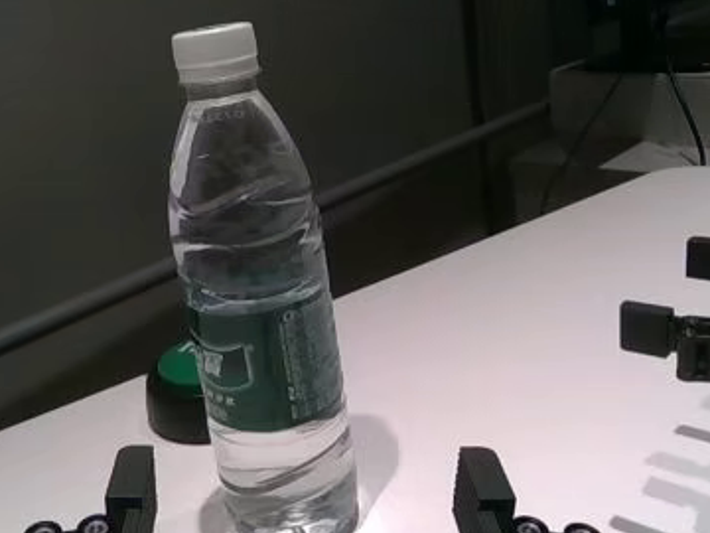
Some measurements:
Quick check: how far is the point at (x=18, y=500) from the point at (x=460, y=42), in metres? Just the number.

1.215

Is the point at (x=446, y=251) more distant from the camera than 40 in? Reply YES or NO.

YES

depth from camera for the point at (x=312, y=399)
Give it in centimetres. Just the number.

31.9

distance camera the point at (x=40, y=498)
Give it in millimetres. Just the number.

400

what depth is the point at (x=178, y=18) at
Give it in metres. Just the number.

1.002

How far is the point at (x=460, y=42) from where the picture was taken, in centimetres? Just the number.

142.8

